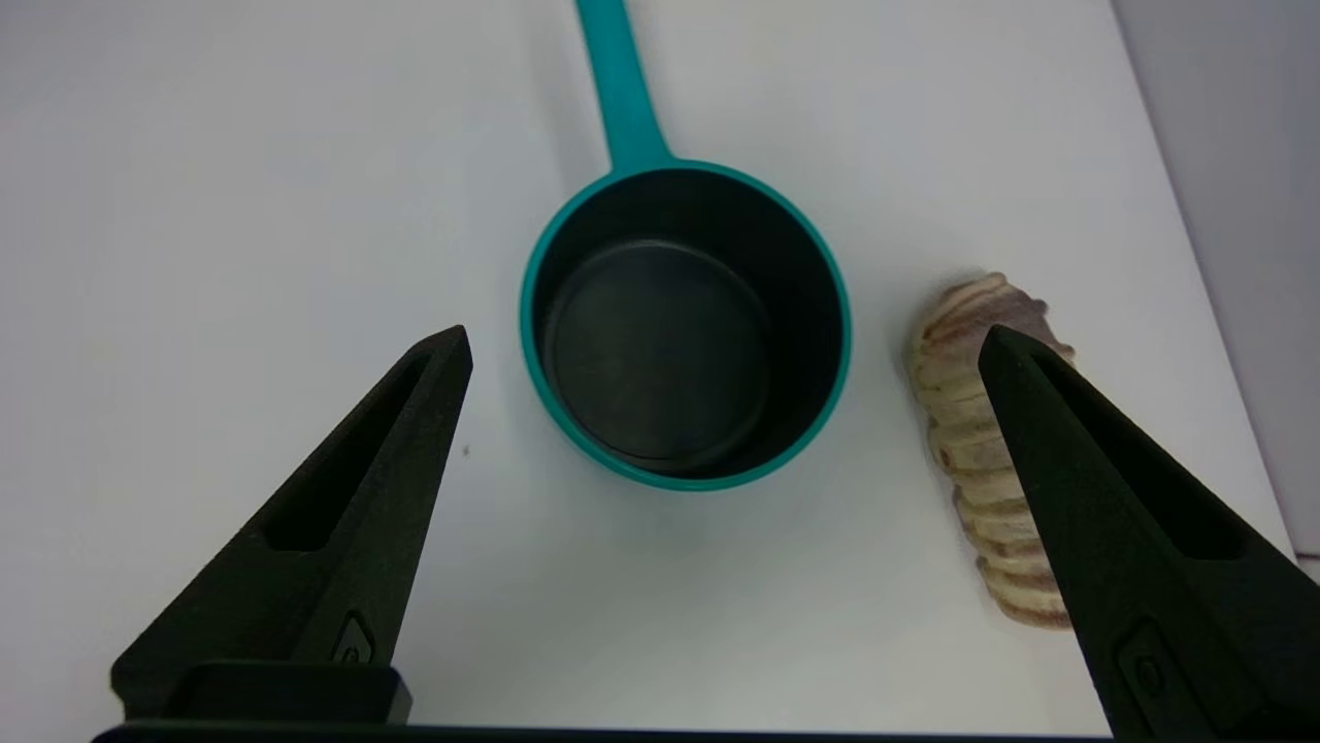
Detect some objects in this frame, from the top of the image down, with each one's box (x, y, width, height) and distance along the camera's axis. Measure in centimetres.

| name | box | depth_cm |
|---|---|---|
| teal saucepan | [520, 0, 331, 490] | 28.5 |
| beige ridged toy food | [910, 272, 164, 357] | 28.0 |

